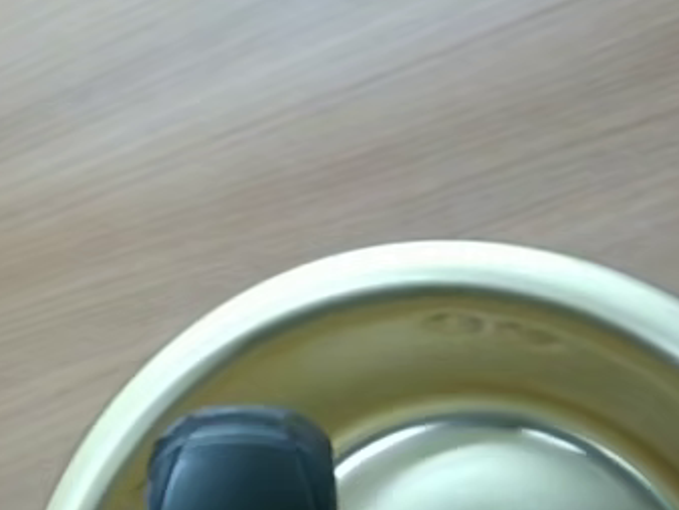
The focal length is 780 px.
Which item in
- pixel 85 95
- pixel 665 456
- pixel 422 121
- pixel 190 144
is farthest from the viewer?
pixel 85 95

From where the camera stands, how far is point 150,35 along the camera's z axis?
285mm

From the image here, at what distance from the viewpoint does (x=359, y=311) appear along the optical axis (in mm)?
155

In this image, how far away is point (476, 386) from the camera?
0.609ft

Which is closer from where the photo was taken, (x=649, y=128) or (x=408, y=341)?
(x=408, y=341)

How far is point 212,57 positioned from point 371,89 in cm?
6.1

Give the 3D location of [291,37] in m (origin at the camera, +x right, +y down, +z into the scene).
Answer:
(-0.016, -0.071, 0.264)

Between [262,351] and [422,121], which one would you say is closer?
[262,351]

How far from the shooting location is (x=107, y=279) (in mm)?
257

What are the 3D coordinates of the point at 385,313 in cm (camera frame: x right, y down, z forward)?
(0.9, 1.2, 15.5)

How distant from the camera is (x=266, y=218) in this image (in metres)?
0.245

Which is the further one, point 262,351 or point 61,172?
point 61,172

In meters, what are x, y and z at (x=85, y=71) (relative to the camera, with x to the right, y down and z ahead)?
(-0.092, -0.066, 0.290)

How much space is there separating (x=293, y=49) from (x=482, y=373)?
0.441 feet

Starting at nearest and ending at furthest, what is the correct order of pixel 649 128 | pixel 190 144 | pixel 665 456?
pixel 665 456 < pixel 649 128 < pixel 190 144

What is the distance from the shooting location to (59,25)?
302 millimetres

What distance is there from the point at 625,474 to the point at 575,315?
2.64 inches

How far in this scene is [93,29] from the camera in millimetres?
295

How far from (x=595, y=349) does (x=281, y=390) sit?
0.222 feet

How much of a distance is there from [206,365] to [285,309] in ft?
0.062

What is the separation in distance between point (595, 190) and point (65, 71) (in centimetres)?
19.4

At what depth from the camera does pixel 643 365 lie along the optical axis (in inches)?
5.43

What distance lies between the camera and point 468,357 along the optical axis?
0.567 feet
